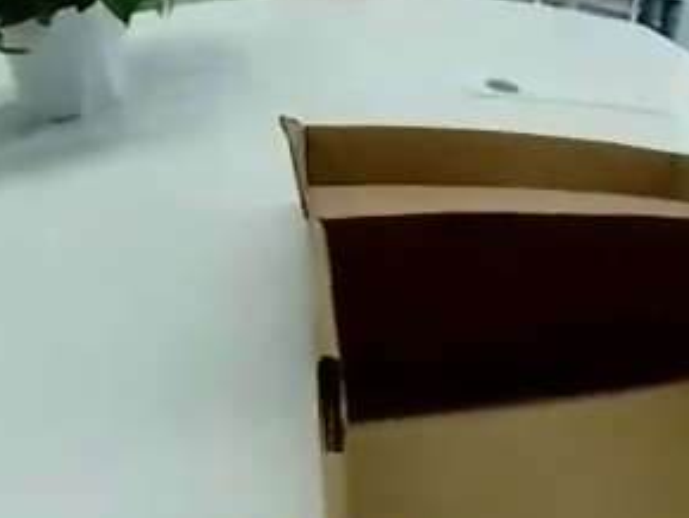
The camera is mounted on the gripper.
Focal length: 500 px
distance camera to the surface at [680, 8] (m): 2.831
distance camera to the surface at [507, 79] (m): 0.554
distance camera to the surface at [464, 483] (m): 0.177
